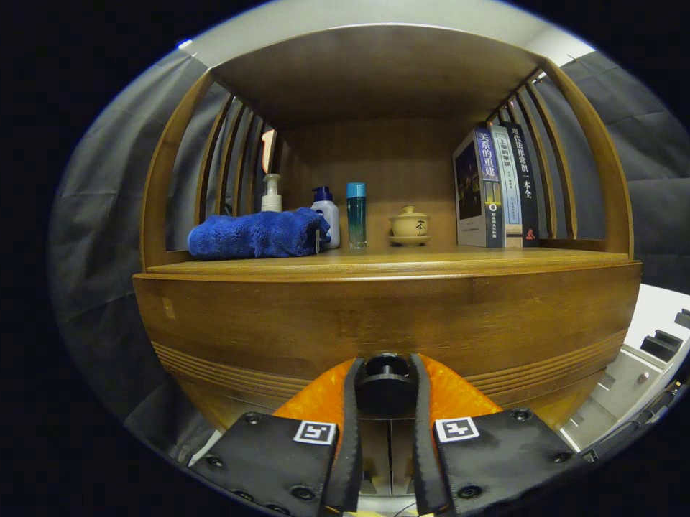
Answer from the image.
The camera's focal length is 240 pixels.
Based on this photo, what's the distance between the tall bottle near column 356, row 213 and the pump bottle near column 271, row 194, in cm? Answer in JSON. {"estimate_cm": 20.2}
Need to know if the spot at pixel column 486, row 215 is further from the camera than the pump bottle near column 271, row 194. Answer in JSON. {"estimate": false}
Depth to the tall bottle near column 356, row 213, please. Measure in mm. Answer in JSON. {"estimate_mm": 474}
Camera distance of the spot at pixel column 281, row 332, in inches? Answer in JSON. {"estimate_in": 7.3}
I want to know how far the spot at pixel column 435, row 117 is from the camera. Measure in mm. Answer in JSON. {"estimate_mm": 482}
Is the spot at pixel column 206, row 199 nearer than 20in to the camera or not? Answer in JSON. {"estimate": true}
